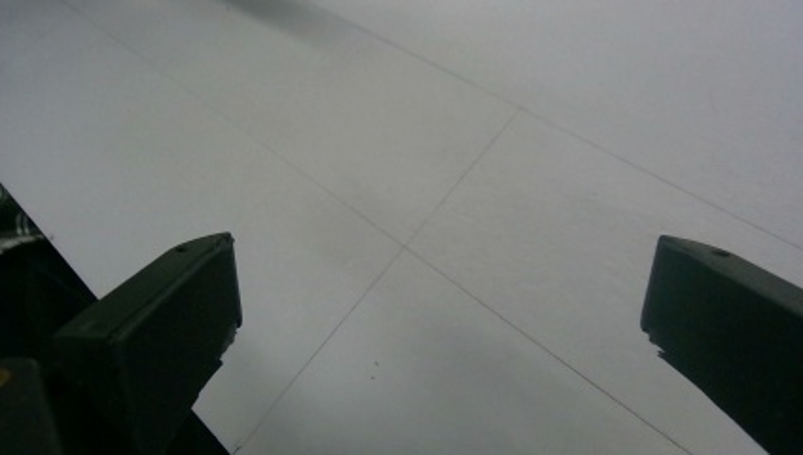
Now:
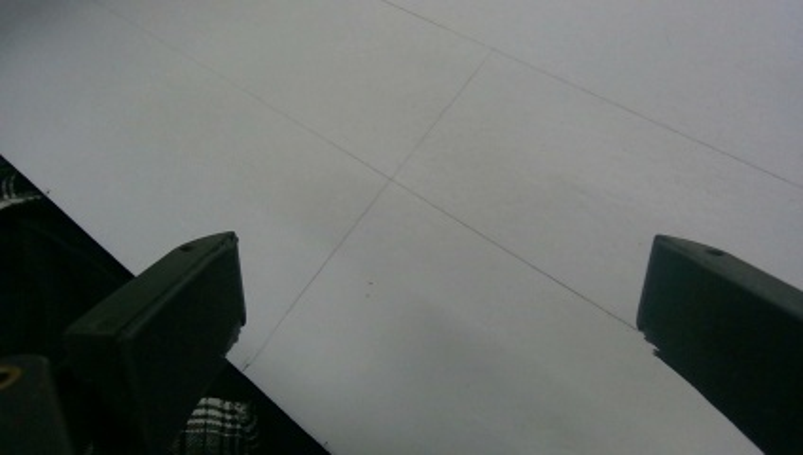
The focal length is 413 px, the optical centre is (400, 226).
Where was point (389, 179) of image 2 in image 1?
[403, 246]
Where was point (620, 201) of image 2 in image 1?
hidden
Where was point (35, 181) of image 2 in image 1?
[41, 224]
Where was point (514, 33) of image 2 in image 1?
[544, 91]
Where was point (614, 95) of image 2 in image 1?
[653, 166]
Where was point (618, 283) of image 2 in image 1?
[654, 385]
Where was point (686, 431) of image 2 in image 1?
out of view
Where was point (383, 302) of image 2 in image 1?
[389, 386]
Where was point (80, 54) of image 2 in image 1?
[99, 93]
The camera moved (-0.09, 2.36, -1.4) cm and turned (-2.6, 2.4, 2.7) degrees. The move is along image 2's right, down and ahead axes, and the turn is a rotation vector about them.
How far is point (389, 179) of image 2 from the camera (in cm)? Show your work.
In image 1: (403, 246)
Lens distortion: small
Without the rotation = (403, 246) rotated by (2.6, -2.4, -2.7) degrees = (386, 227)
Shift in y = 227 − 179 = 48 px
Pixels from centre = 227 − 226 = 1 px
Depth = (focal length × move down − pixels from centre × move ahead) ÷ shift = (413 × 2.36 − 1 × (-1.4)) ÷ 48 = (974.68 − (-1.4)) ÷ 48 = 976.08 ÷ 48 = 20.3 cm
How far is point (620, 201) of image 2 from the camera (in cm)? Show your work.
In image 1: hidden, so can't triangulate
Depth ≈ 18.4 cm
